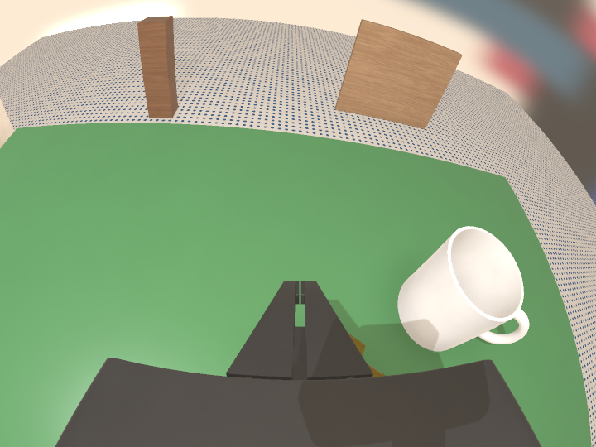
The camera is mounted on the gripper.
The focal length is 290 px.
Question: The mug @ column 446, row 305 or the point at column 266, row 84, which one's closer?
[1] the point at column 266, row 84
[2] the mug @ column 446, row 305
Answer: [2] the mug @ column 446, row 305

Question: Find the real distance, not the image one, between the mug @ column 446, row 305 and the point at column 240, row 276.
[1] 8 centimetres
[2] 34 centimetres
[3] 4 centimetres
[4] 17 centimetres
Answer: [4] 17 centimetres

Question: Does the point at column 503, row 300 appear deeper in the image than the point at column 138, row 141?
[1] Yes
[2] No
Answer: [2] No

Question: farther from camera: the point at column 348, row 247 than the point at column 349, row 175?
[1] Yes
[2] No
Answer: [2] No

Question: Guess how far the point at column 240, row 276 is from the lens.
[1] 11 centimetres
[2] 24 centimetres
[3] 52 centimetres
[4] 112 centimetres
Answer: [2] 24 centimetres

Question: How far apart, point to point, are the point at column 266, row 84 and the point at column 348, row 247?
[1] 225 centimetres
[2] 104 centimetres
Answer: [1] 225 centimetres

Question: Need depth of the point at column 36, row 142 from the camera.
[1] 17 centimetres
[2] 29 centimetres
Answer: [2] 29 centimetres

